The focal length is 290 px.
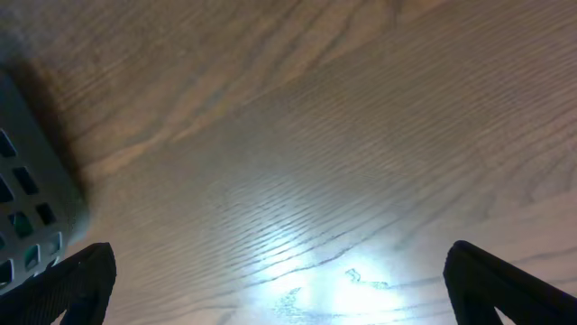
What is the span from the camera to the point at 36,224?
0.238 meters

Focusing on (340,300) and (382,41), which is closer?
(382,41)

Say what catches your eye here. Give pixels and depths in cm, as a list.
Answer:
- basket [26,199]: 23.9 cm

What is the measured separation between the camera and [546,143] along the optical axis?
23.0 centimetres

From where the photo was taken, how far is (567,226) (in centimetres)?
24.0

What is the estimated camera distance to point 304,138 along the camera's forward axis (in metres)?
0.258

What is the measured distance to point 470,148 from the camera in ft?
0.784

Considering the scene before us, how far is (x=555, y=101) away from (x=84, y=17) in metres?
0.405

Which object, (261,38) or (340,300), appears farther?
(340,300)

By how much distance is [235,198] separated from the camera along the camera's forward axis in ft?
0.914

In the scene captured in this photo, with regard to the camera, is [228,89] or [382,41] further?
[228,89]

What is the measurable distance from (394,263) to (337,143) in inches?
4.86

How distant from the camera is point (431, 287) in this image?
0.880 ft

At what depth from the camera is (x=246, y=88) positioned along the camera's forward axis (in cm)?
25.6

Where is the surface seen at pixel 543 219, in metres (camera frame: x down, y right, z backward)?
(0.049, 0.215, -0.242)

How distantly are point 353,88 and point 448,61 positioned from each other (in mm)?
75

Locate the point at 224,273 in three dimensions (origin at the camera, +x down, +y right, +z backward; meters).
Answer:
(0.114, -0.063, -0.298)

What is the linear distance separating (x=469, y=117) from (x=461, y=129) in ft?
0.036
